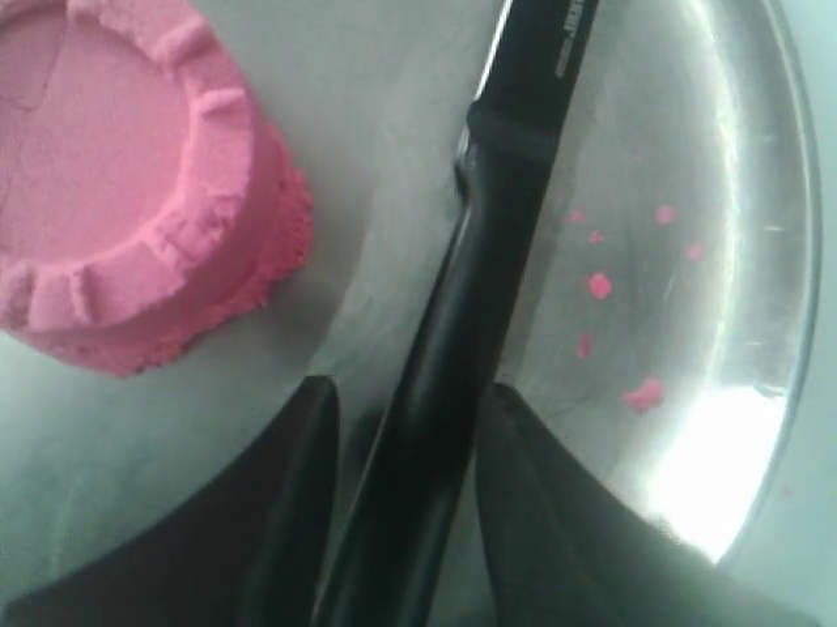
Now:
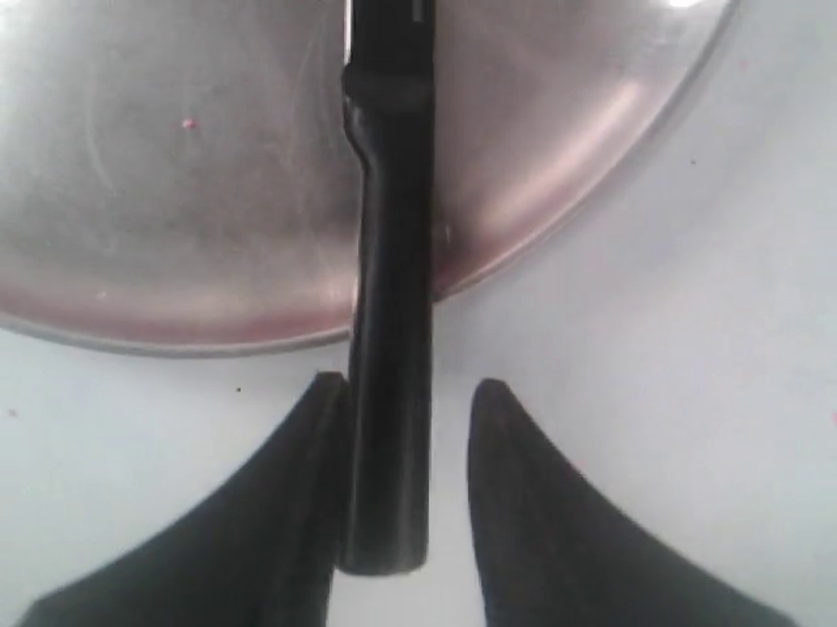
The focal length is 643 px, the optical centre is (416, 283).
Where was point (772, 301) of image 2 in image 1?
out of view
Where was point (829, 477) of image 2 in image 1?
out of view
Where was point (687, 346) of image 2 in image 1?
out of view
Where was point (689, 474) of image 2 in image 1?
out of view
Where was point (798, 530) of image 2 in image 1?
out of view
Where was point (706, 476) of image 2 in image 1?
out of view
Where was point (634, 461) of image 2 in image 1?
out of view
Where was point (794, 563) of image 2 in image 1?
out of view
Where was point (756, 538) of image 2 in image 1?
out of view
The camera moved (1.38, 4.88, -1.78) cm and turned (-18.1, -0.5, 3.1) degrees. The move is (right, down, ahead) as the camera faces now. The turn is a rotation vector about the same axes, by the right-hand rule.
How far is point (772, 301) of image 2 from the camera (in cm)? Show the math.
Same point in image 1: out of view, so can't triangulate
Depth by eye ~ 17.8 cm
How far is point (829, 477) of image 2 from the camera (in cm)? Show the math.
Same point in image 1: out of view, so can't triangulate
Depth by eye ~ 19.1 cm
